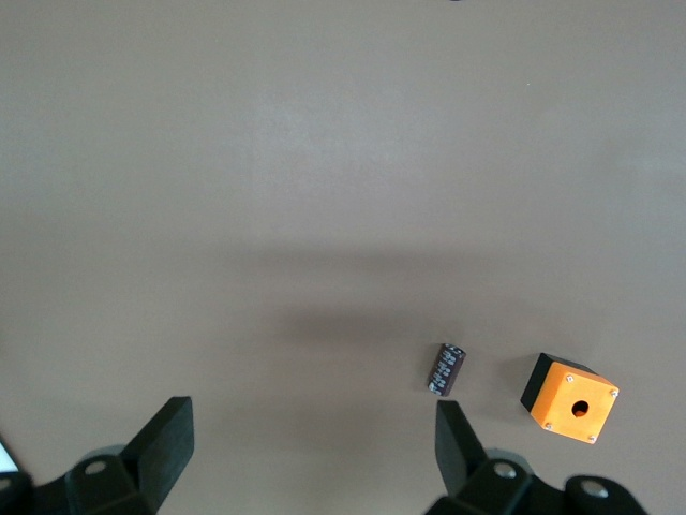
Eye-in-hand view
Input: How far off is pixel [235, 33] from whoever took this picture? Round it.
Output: Its depth is about 0.47 meters.
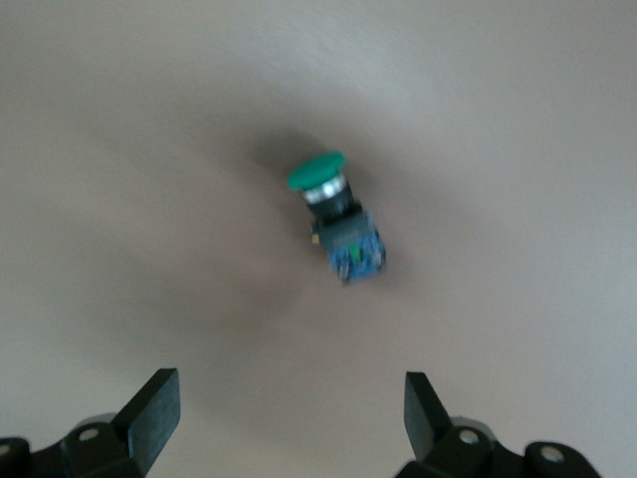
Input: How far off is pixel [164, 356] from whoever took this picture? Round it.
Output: Its depth is about 0.30 meters.
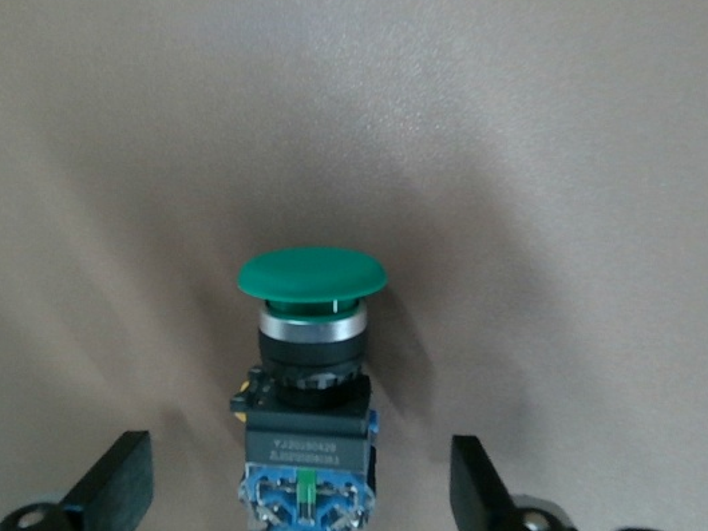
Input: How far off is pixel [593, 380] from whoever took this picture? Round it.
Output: Its depth is about 0.15 meters.
